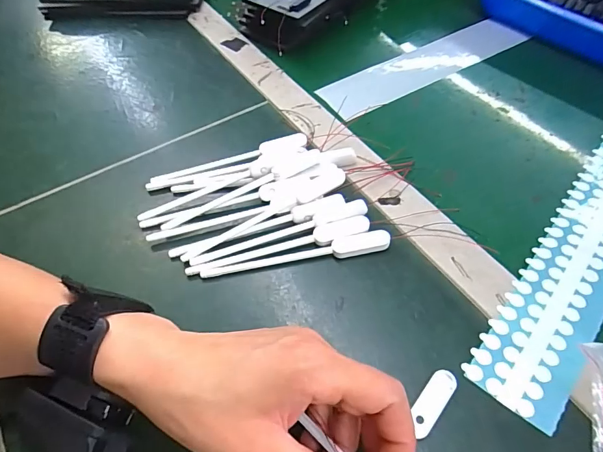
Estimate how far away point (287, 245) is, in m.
0.312
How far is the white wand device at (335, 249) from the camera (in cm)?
31.2
